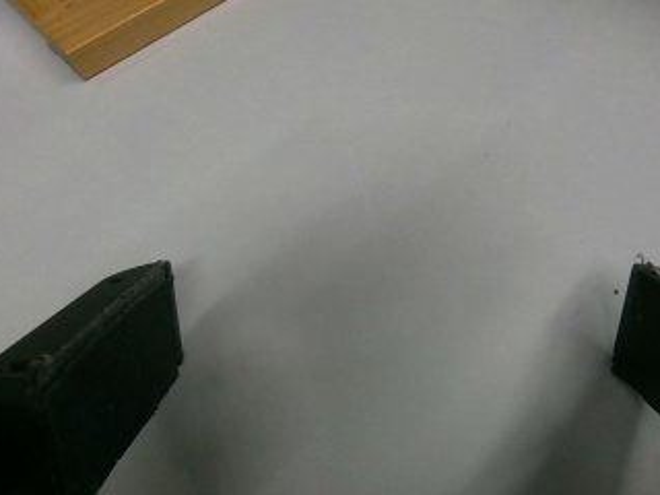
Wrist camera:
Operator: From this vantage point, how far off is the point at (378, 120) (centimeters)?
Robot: 12.9 cm.
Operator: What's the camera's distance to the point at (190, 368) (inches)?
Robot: 4.0 in.
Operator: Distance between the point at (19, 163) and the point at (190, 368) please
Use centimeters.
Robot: 7.9 cm.
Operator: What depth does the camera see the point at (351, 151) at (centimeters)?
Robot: 12.5 cm.
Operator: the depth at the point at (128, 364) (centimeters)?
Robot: 7.0 cm.
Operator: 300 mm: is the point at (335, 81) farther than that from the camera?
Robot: No.
